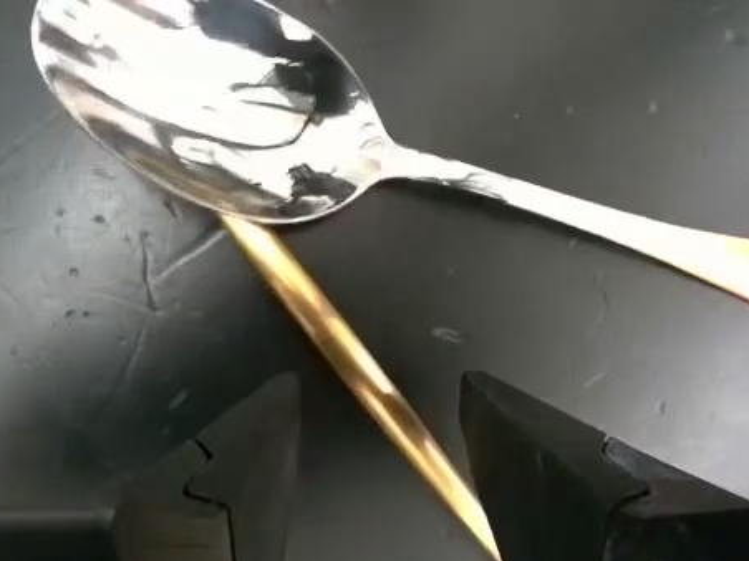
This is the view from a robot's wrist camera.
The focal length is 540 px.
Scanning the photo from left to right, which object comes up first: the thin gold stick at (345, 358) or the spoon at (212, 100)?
The spoon.
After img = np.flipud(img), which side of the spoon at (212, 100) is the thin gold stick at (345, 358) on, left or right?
Right.
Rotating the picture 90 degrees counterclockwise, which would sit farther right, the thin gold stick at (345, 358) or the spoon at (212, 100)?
The thin gold stick.
